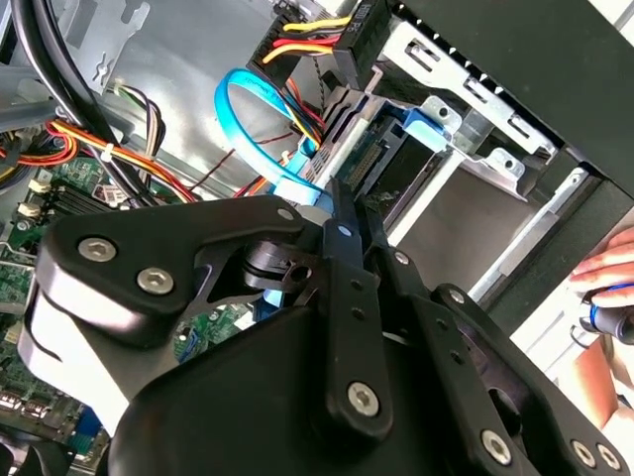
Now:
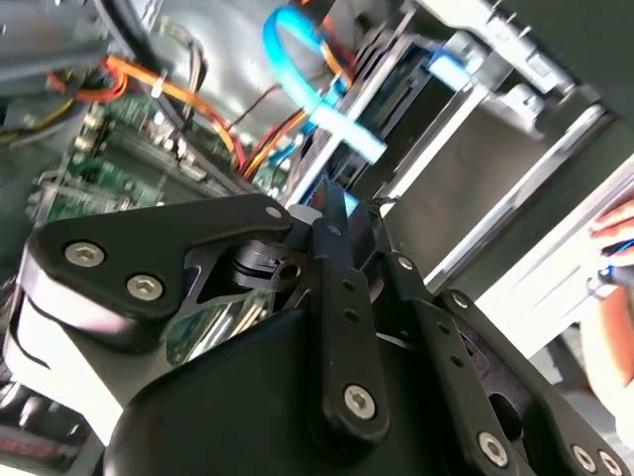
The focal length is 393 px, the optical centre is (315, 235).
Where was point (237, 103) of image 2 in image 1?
[200, 163]
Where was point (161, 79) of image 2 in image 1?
[112, 144]
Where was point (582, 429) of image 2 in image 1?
on the gripper
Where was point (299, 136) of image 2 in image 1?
hidden
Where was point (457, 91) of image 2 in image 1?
[434, 154]
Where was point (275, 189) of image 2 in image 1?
hidden
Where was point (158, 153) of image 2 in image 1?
hidden
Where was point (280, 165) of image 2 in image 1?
hidden
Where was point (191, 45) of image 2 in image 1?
[148, 105]
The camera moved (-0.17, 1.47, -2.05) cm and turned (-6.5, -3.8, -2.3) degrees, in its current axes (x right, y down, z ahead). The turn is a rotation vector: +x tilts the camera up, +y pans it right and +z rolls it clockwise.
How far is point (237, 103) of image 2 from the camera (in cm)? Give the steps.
In image 1: (200, 163)
Lens distortion: small
Corrected for the turn = (200, 163) rotated by (6.5, 3.8, 2.3) degrees = (229, 113)
Shift in y = 113 - 103 = 10 px
Pixels from centre = 113 - 235 = -122 px
Depth = (focal length × move down - pixels from centre × move ahead) / shift = (393 × 1.47 - (-122) × (-2.05)) / 10 = (577.71 - 250.1) / 10 = 327.61 / 10 = 32.8 cm
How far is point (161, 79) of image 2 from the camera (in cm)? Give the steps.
In image 1: (112, 144)
Lens distortion: small
Corrected for the turn = (112, 144) rotated by (6.5, 3.8, 2.3) degrees = (142, 92)
Shift in x = 142 - 161 = -19 px
Pixels from centre = 142 - 315 = -173 px
Depth = (focal length × move right - pixels from centre × move ahead) / shift = (393 × (-0.17) - (-173) × (-2.05)) / (-19) = (-66.81 - 354.65) / (-19) = -421.46 / (-19) = 22.2 cm
